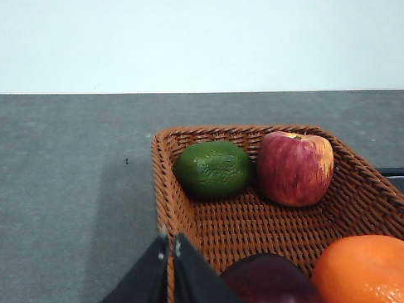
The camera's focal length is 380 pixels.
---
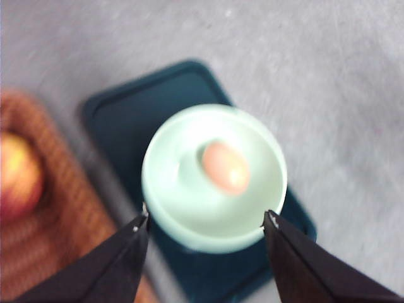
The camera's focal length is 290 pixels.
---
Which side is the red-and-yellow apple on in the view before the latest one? Right
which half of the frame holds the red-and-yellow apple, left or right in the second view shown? Left
